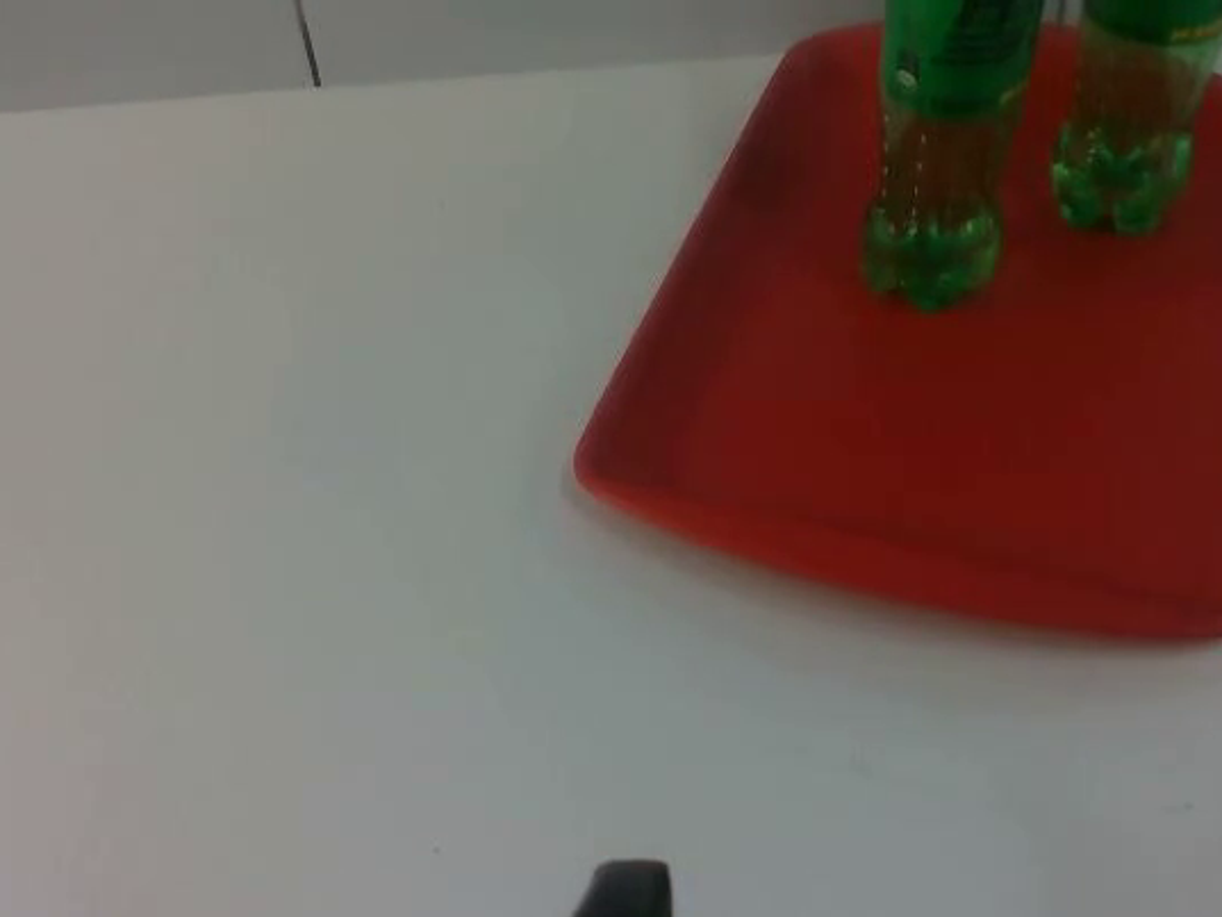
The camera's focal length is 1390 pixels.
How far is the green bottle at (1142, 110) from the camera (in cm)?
59.6
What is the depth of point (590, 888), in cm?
42.8
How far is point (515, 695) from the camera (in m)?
0.481
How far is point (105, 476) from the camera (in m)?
0.545
